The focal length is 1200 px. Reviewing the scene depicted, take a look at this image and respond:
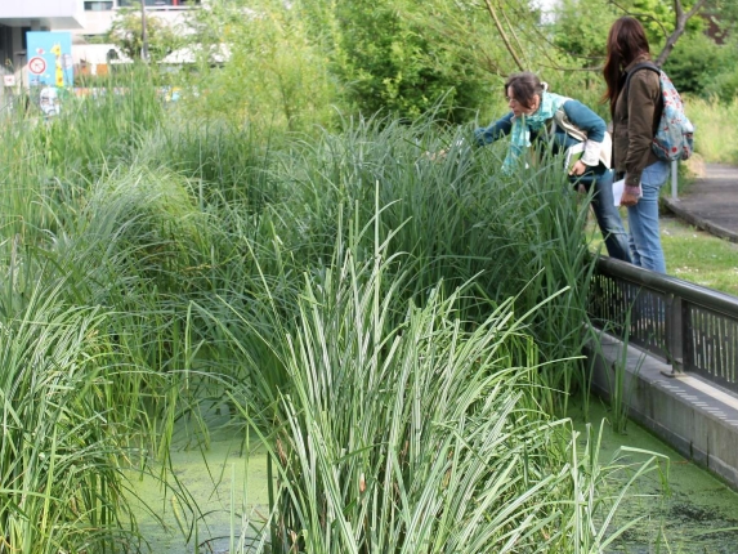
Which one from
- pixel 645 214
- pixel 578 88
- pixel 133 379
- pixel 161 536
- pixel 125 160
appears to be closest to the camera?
pixel 161 536

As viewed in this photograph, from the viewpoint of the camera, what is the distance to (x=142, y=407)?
4.42 metres

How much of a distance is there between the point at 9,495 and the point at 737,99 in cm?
2822

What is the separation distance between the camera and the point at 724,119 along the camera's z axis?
25745 millimetres

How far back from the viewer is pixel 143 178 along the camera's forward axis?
272 inches

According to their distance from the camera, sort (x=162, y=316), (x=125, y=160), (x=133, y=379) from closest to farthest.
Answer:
(x=133, y=379), (x=162, y=316), (x=125, y=160)

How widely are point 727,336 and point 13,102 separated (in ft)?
21.2

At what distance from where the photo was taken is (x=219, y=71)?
39.8 feet

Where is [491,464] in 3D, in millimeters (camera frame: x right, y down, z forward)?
(290, 445, 2857)

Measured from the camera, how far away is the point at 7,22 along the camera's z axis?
2615 inches

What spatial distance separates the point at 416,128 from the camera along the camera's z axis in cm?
654

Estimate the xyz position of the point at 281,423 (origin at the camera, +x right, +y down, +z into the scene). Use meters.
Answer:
(-0.21, 0.35, 2.90)

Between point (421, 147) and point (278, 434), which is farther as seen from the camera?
point (421, 147)

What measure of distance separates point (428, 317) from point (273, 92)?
8.33 metres

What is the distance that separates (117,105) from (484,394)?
8454mm

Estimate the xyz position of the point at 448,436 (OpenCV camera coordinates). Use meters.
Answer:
(0.18, 0.35, 2.68)

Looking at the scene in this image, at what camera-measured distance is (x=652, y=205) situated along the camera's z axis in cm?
641

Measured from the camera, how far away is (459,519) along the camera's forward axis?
2.54 m

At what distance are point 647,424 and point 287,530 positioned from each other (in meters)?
2.41

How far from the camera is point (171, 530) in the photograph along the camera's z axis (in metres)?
3.66

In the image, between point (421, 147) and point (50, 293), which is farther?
point (421, 147)

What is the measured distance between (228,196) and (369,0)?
214 inches

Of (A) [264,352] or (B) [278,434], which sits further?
(A) [264,352]
